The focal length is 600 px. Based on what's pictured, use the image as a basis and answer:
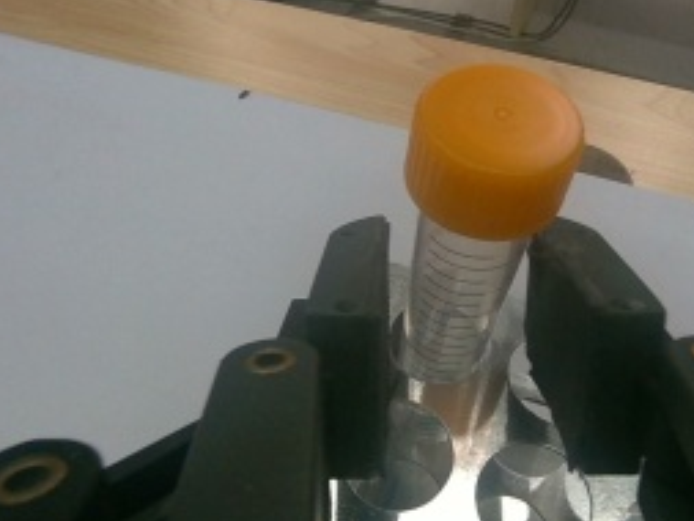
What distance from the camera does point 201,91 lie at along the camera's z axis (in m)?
0.28

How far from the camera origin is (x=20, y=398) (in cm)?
19.4

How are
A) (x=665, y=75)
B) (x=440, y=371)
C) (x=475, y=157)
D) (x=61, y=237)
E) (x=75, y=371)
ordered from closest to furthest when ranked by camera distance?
(x=475, y=157), (x=440, y=371), (x=75, y=371), (x=61, y=237), (x=665, y=75)

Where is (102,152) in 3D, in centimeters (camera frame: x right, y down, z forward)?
(-9.9, -4.4, 25.9)

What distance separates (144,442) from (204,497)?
13.8 cm

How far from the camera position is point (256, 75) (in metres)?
0.32

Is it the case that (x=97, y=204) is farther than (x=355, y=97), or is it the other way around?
(x=355, y=97)

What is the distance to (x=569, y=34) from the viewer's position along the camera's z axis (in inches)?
58.21

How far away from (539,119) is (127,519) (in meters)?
0.06

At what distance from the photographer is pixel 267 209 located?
23.3cm

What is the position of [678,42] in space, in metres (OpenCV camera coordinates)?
(0.848, -0.560, 1.442)

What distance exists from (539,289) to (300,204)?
15.1cm

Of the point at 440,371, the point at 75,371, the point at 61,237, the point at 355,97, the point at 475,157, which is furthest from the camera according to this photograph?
the point at 355,97

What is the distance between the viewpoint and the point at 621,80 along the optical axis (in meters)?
0.30

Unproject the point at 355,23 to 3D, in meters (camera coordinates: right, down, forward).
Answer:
(0.006, -0.135, 0.344)

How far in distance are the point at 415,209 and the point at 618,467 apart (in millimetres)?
156

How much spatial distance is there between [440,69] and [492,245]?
0.27 metres

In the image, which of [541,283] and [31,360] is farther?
[31,360]

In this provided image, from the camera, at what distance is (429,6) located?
1584mm

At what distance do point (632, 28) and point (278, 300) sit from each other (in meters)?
1.61

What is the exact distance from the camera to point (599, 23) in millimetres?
1503

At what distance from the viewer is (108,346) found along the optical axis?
0.20m

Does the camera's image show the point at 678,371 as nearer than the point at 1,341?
Yes
